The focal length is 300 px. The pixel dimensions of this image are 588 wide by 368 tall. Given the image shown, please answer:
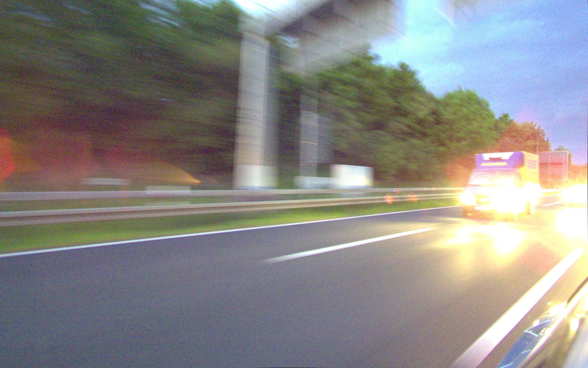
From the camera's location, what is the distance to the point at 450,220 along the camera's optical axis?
1198cm

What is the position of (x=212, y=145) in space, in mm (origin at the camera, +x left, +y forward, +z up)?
(3648, 14351, 1604)

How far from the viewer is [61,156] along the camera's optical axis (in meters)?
12.3

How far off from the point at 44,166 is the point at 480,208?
17885 mm

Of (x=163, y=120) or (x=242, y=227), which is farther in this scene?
(x=163, y=120)

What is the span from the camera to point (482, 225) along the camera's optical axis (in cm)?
1049

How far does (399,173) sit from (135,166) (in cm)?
2181

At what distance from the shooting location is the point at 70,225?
8940 millimetres

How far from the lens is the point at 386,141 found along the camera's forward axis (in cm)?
2663

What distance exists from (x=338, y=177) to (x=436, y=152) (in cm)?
2152

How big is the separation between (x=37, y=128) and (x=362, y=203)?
14.2 meters

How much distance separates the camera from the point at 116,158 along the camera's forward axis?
13.5m

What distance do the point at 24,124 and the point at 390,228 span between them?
1325cm

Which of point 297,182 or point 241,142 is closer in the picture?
point 241,142

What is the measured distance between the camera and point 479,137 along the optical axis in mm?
33165

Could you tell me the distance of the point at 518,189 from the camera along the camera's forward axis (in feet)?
42.0

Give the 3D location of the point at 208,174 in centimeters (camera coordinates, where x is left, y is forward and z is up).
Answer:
(424, 1572, 29)

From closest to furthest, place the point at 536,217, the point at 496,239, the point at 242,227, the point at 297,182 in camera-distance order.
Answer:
the point at 496,239
the point at 242,227
the point at 536,217
the point at 297,182

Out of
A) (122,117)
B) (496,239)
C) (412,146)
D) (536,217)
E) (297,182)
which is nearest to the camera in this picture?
(496,239)

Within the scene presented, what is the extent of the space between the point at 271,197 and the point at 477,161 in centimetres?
1039

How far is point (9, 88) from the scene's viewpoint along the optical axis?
34.3 feet

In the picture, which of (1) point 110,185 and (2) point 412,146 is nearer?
(1) point 110,185

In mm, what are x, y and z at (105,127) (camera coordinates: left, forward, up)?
(7757, 12797, 2163)
